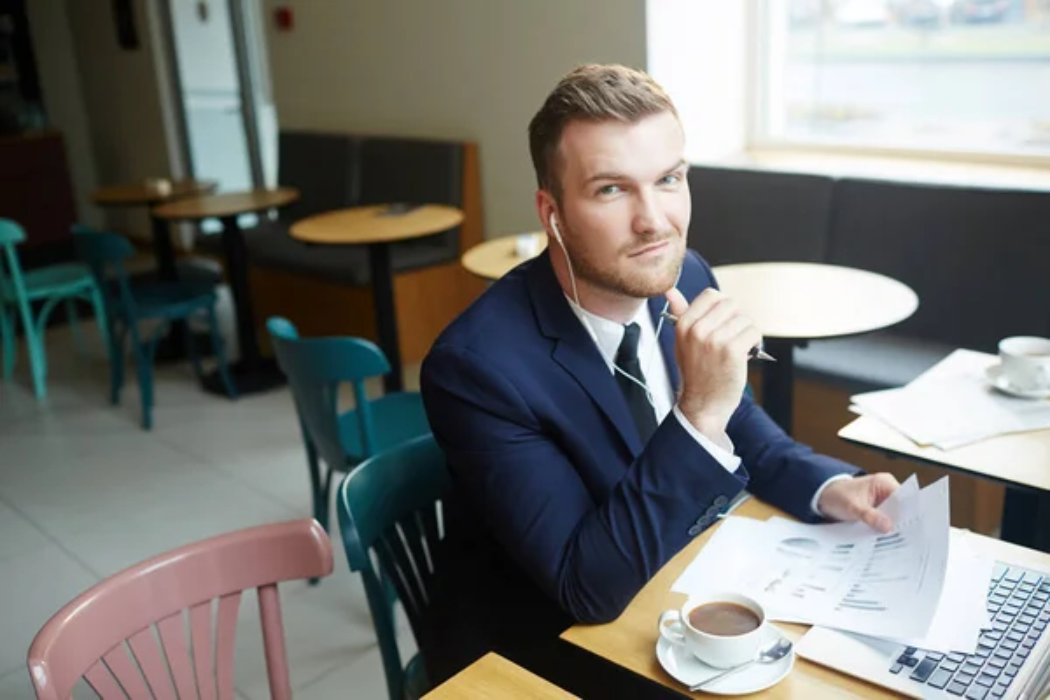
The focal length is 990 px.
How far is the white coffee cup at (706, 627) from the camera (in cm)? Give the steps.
Opposite edges: (658, 625), (767, 625)
True size ≈ 10.9 cm
Size in pixels = 767 - 658 = 109 px
Depth = focal length × true size / size in pixels = 990 × 10.9 / 109 = 99.0 cm
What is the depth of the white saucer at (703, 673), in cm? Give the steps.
Opposite edges: (659, 665), (795, 654)
True size ≈ 13.8 cm
Size in pixels = √((795 - 659)² + (665 - 654)²) = 136 px
Depth = focal length × true size / size in pixels = 990 × 13.8 / 136 = 100.5 cm
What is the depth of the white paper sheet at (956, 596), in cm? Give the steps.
Opposite edges: (958, 530), (893, 642)
True size ≈ 14.1 cm
Size in pixels = √((958 - 893)² + (642 - 530)²) = 129 px
Depth = focal length × true size / size in pixels = 990 × 14.1 / 129 = 108.2 cm
